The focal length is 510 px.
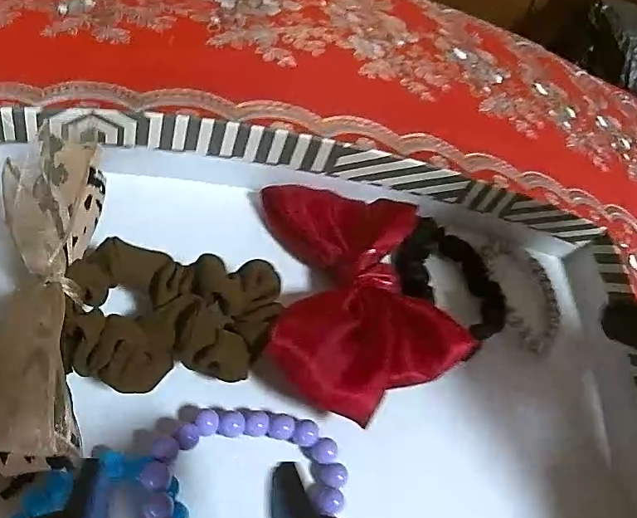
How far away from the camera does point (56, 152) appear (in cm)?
16.2

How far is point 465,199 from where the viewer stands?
0.250 m

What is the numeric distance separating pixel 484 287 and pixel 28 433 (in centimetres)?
20.1

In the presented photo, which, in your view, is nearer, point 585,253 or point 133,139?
point 133,139

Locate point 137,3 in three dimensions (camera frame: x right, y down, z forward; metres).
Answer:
(-0.111, -0.182, 0.309)

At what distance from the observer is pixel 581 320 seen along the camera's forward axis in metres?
0.276

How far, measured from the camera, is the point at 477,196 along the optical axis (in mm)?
249

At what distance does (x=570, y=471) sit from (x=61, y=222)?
24.6cm

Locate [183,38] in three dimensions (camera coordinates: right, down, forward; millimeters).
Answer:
(-76, -142, 295)

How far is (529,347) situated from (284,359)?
0.144 meters

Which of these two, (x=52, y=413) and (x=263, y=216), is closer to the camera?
(x=52, y=413)

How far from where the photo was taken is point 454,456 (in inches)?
7.64

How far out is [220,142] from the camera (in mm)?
207

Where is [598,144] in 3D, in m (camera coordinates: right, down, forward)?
(0.287, -0.125, 0.454)

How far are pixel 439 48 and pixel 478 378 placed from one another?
0.308 meters

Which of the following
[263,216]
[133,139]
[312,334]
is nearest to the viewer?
[312,334]

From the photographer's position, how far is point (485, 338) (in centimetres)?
21.4

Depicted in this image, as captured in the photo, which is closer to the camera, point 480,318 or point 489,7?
point 480,318

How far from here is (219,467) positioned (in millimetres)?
157

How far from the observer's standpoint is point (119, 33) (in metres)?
0.281

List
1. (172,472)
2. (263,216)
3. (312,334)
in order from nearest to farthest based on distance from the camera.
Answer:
(172,472) → (312,334) → (263,216)

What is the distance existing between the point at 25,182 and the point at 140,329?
0.216 feet

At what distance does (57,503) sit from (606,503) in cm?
25.5
